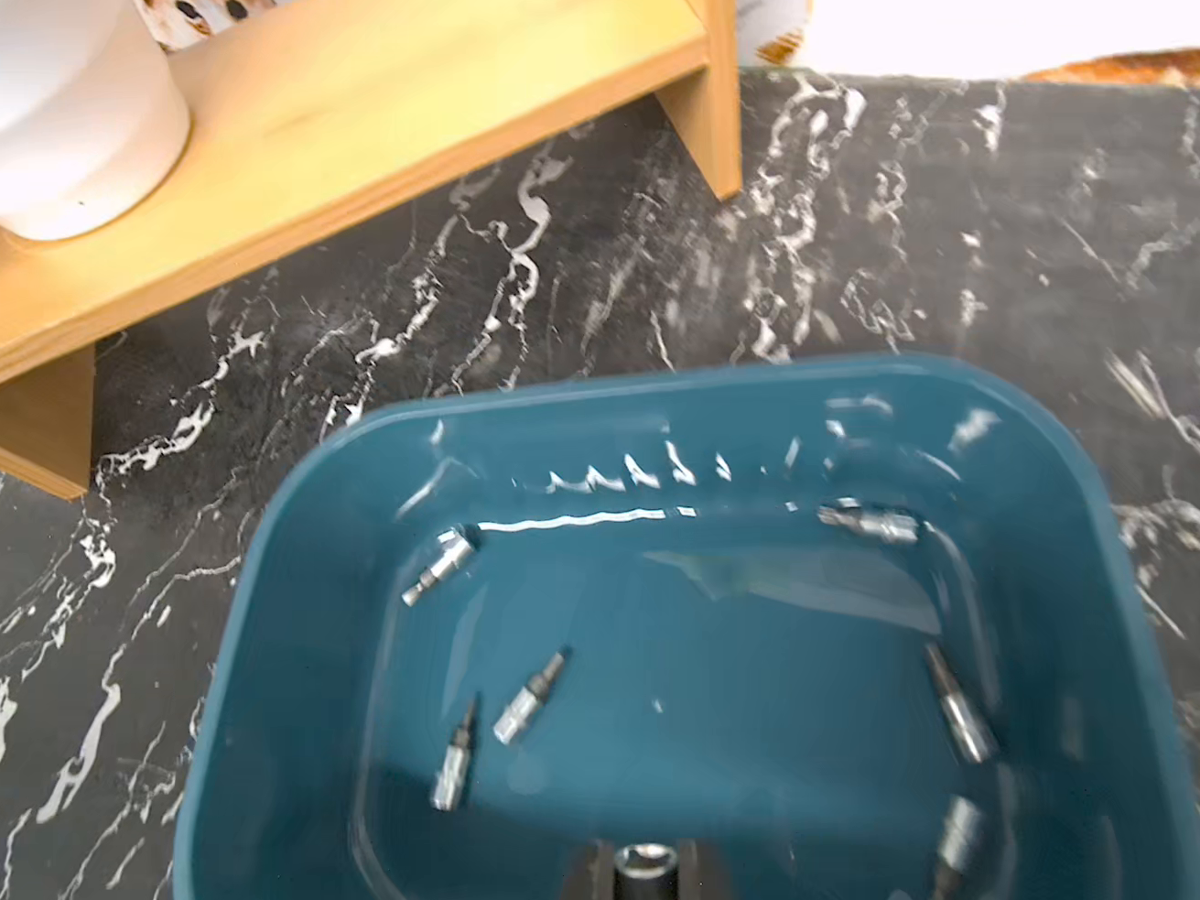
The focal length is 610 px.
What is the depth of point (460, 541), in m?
0.25
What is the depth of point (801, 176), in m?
0.30
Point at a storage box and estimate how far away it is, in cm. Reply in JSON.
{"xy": [318, 583], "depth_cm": 21.6}
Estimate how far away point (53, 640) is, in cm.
27.7
